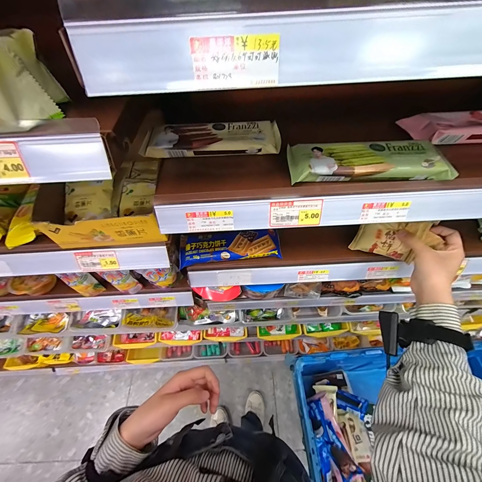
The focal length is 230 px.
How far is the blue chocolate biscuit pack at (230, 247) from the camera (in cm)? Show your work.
Edge pixels: (179, 252), (279, 241)
Real span ≈ 20.8 cm
Span in pixels = sqrt((279 - 179)^2 + (252 - 241)^2) = 101 px
Depth = focal length * real span / span in pixels = 230 * 20.8 / 101 = 47.4 cm
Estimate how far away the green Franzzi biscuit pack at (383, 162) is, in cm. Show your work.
Edge pixels: (287, 163), (447, 160)
Real span ≈ 21.6 cm
Span in pixels = sqrt((447 - 287)^2 + (163 - 160)^2) = 160 px
Depth = focal length * real span / span in pixels = 230 * 21.6 / 160 = 31.1 cm
